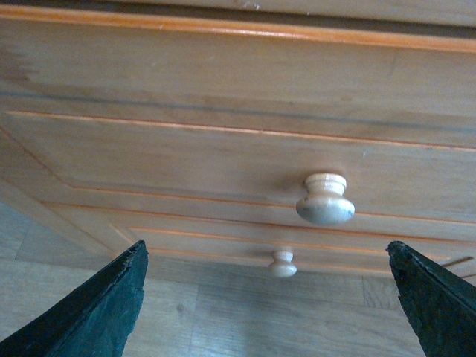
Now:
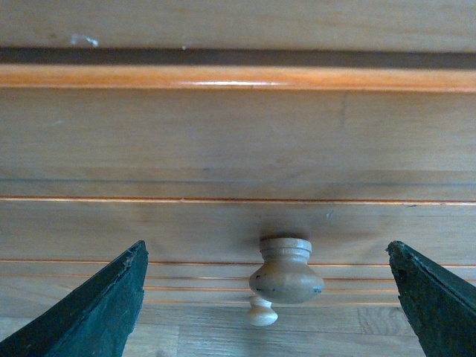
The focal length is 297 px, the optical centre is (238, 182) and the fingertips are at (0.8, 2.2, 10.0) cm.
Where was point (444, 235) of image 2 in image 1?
[450, 182]
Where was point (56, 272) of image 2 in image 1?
[120, 207]
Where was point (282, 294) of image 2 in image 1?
[324, 211]
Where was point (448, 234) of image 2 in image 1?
[453, 181]
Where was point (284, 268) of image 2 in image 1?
[327, 193]
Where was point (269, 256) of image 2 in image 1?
[313, 187]
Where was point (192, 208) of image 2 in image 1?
[267, 139]
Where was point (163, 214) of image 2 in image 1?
[243, 144]
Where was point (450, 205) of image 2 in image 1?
[458, 150]
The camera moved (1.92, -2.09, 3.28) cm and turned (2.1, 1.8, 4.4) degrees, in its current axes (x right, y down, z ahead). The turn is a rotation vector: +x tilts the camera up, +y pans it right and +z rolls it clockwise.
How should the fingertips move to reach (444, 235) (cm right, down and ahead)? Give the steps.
Same point in image 1: (450, 182)
Lens distortion: small
With the camera's turn undone = (450, 182) rotated by (-2.1, -1.8, -4.4) degrees = (436, 177)
Shift in y = 177 - 235 = -58 px
Pixels from centre = 177 - 182 = -5 px
Depth = (focal length × move down - pixels from centre × move ahead) / shift = (297 × (-2.09) - (-5) × 3.28) / (-58) = (-620.73 - (-16.4)) / (-58) = -604.33 / (-58) = 10.4 cm
Right of the camera = (x - centre x) × depth / focal length = (444 - 238) × 10.4 / 297 = 7.2 cm
Down from the camera = (y - centre y) × depth / focal length = (235 - 182) × 10.4 / 297 = 1.9 cm
From the fingertips = (right, down, depth) - fingertips = (7.2, 1.9, 10.4) - (0.8, 2.2, 10.0) = (6.4, -0.3, 0.4) cm
Would closing now pinch that exact spot? no
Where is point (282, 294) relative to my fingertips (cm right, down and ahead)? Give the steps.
Same point in image 1: (324, 211)
Lens distortion: small
With the camera's turn undone = (324, 211) rotated by (-2.1, -1.8, -4.4) degrees = (317, 215)
Shift in y = 215 - 294 = -79 px
Pixels from centre = 215 - 182 = 33 px
Depth = (focal length × move down - pixels from centre × move ahead) / shift = (297 × (-2.09) - 33 × 3.28) / (-79) = (-620.73 - 108.24) / (-79) = -728.97 / (-79) = 9.2 cm
Right of the camera = (x - centre x) × depth / focal length = (282 - 238) × 9.2 / 297 = 1.4 cm
Down from the camera = (y - centre y) × depth / focal length = (294 - 182) × 9.2 / 297 = 3.5 cm
From the fingertips = (right, down, depth) - fingertips = (1.4, 3.5, 9.2) - (0.8, 2.2, 10.0) = (0.6, 1.3, -0.8) cm
Would closing now pinch that exact spot? yes
